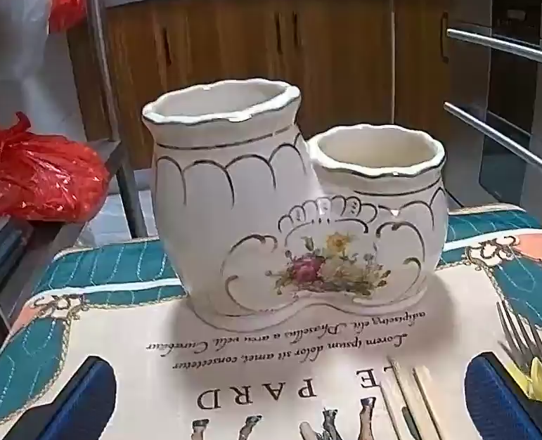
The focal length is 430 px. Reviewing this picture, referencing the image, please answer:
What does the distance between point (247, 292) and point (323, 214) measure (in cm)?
5.9

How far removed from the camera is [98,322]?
0.870 feet

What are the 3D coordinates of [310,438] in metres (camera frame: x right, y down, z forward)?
(0.018, 0.102, 0.184)

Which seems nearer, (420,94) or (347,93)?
(420,94)

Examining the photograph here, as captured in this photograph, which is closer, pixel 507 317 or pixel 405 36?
pixel 507 317

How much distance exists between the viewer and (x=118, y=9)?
1345 mm

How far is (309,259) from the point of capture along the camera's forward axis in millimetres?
232

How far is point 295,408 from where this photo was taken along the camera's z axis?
201 millimetres

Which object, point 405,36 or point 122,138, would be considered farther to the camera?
point 405,36

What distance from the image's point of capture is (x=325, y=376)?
0.218 m

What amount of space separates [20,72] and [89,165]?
51.1 cm

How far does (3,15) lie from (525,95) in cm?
110.0

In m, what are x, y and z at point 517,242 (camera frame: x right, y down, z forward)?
(0.193, 0.016, 0.302)

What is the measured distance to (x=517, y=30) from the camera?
0.758 metres

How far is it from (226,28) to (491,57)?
2.999 feet

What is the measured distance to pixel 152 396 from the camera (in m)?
0.213

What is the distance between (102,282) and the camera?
0.989ft
